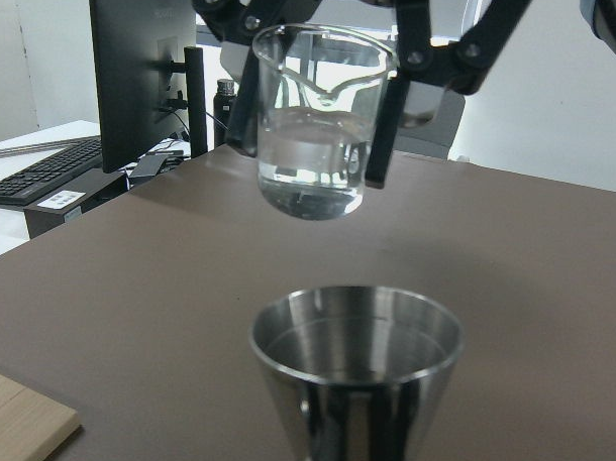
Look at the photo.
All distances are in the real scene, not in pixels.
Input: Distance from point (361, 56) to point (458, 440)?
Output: ~399 millimeters
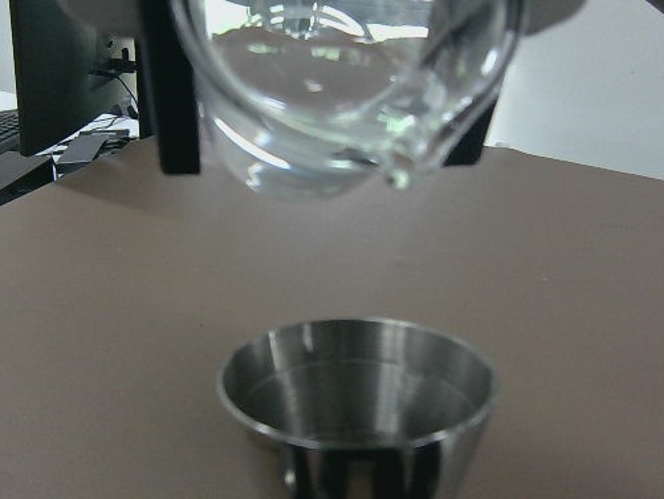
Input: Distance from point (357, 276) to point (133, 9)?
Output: ~619 millimeters
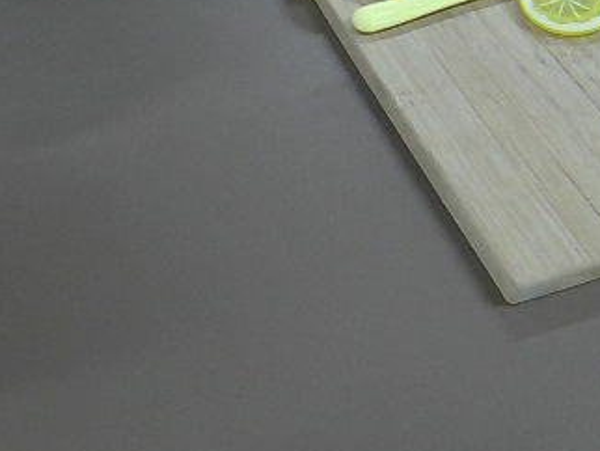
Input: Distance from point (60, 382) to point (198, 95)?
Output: ~215 millimeters
